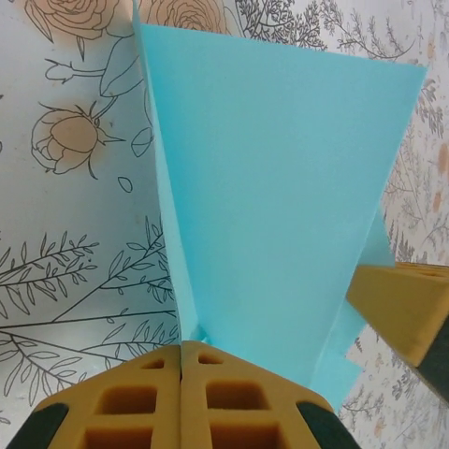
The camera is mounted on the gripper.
- For alignment with the light cyan-blue paper @ (278, 137), what lateral step should the arm take? Roughly is fine.
- 30 mm right
- image from the wrist: is it up or down to get on the light cyan-blue paper @ (278, 137)
- up
- Ignoring left-right and up-down, how far ahead of the fingers along the tool axis is the light cyan-blue paper @ (278, 137)? Roughly is fine.
- ~44 mm
